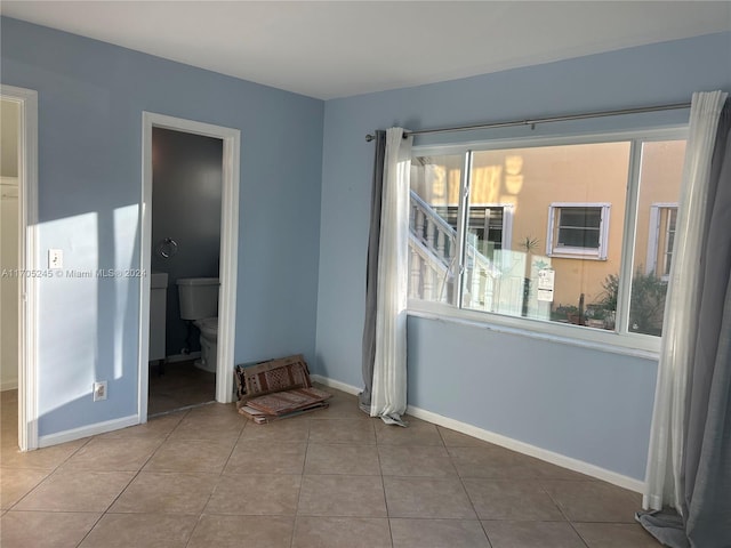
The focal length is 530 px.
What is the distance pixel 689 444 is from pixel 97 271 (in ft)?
10.7

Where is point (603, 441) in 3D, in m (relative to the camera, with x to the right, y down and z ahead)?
(1.33, 0.93, 2.97)

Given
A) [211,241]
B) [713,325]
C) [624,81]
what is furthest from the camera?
[211,241]

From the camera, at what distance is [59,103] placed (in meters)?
2.94

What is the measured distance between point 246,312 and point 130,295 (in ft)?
2.99

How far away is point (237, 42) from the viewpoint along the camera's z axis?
3018mm

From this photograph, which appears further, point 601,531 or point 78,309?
point 78,309

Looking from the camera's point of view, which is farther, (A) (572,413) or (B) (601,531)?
(A) (572,413)

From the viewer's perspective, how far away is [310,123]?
4.30 metres

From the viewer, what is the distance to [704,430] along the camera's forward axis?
93.9 inches

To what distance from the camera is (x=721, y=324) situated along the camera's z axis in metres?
2.37

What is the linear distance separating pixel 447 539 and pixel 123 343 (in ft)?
7.38

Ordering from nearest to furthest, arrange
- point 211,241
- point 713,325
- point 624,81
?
point 713,325
point 624,81
point 211,241

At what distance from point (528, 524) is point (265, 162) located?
296cm

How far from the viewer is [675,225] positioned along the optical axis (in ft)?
9.03

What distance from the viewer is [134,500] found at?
2.56 meters

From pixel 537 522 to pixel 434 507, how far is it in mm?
489

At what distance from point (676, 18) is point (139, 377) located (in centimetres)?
356

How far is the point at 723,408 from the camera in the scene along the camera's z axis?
2.30 meters

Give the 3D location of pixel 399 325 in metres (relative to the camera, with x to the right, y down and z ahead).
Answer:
(0.24, 0.37, 3.76)

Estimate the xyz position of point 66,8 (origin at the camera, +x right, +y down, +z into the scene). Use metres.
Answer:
(-1.46, -1.30, 2.61)

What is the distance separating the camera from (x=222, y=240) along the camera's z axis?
390 centimetres
